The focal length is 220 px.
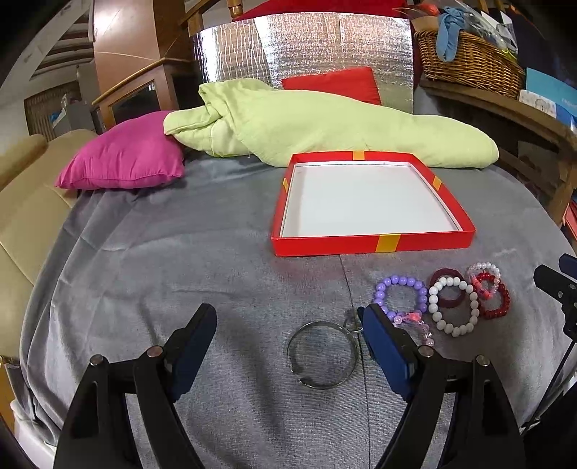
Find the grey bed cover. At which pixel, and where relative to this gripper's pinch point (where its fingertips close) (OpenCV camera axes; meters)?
[180,260], offset (-0.153, -0.017, 0.158)

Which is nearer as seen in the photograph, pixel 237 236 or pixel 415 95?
pixel 237 236

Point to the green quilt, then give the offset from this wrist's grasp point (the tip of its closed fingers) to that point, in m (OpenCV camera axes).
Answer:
[324, 126], offset (0.077, -0.289, 0.280)

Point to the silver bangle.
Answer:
[322,355]

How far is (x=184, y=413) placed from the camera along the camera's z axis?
0.142 metres

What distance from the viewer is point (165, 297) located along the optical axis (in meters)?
0.241

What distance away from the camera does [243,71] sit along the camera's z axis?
75.8cm

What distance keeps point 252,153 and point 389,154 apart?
304 mm

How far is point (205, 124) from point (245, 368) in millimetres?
489

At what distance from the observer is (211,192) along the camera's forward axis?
44.6 centimetres

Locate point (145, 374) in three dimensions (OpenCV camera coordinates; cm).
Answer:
(-4.8, 4.3, 5.4)

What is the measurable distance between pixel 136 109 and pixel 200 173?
2.081 feet

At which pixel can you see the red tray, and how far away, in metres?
[371,243], 0.241 metres

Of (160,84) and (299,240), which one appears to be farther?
(160,84)

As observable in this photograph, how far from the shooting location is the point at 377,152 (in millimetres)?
412

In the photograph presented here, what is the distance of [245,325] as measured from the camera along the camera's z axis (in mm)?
204

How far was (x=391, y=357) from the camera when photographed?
74 millimetres

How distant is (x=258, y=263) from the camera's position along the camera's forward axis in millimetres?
265

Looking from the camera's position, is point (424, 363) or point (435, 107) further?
point (435, 107)

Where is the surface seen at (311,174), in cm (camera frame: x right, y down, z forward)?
(4.5, -14.2, 41.5)

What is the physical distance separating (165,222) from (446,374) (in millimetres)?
448
